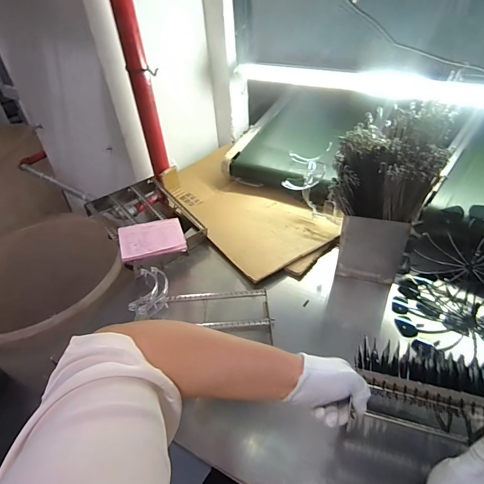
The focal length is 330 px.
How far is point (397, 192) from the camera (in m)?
0.712
